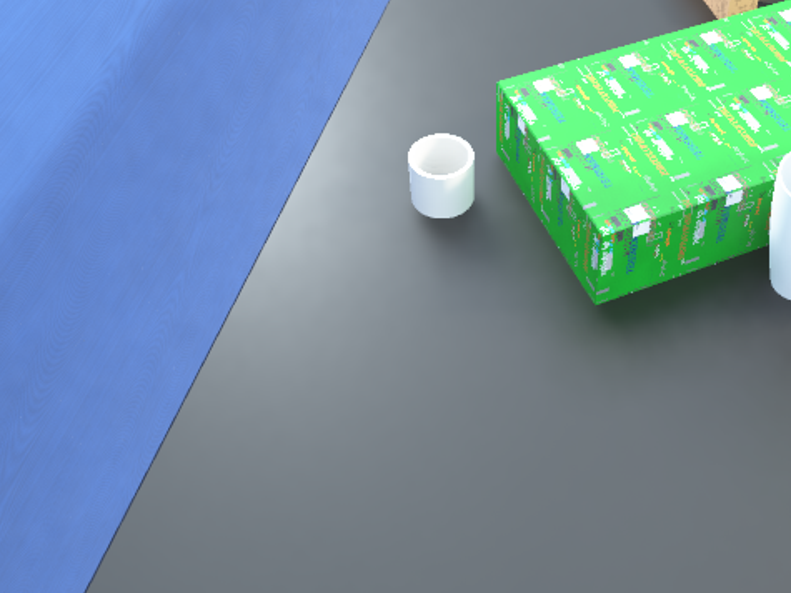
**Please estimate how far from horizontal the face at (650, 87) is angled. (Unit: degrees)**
Around 0 degrees.

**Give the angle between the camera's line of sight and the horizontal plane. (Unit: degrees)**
Around 50 degrees.

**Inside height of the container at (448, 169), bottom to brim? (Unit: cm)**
Around 2.8 centimeters.

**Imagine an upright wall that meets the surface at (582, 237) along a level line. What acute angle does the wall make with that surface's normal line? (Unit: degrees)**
Around 90 degrees.

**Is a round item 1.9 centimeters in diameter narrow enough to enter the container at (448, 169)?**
Yes.

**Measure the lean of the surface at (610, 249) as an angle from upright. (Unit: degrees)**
Around 0 degrees.

